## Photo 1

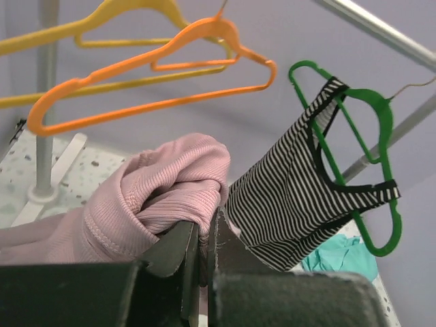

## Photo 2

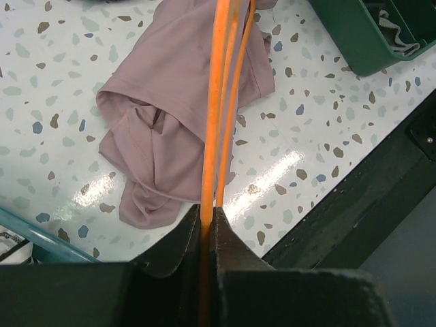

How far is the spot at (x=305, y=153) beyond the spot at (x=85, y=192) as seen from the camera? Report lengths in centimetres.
The distance from the camera to the spot at (x=305, y=153) minus the distance to the spot at (x=85, y=192) comes out to 5.8 centimetres.
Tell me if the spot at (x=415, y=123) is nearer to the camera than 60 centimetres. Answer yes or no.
yes
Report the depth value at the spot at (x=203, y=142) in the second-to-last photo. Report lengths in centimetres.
Looking through the camera, the spot at (x=203, y=142) in the second-to-last photo is about 15.9 centimetres away.
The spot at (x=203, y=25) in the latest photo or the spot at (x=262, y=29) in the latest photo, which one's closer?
Of the spot at (x=262, y=29) in the latest photo and the spot at (x=203, y=25) in the latest photo, the lower depth value goes to the spot at (x=203, y=25) in the latest photo.
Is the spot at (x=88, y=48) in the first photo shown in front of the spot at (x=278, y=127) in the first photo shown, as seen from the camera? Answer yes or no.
yes
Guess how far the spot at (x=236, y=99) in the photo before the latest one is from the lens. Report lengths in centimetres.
The scene depth at the spot at (x=236, y=99) in the photo before the latest one is 63.2 centimetres.
